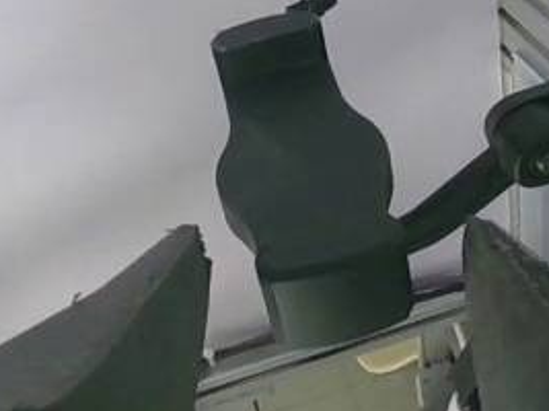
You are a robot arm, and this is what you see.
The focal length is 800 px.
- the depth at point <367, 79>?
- 56.1 centimeters or so.
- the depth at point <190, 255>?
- 12.4 centimeters or so.
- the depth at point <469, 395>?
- 30.7 centimeters or so.
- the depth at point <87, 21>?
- 49.7 centimeters or so.
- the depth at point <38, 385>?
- 7.9 centimeters or so.
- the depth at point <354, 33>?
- 53.9 centimeters or so.
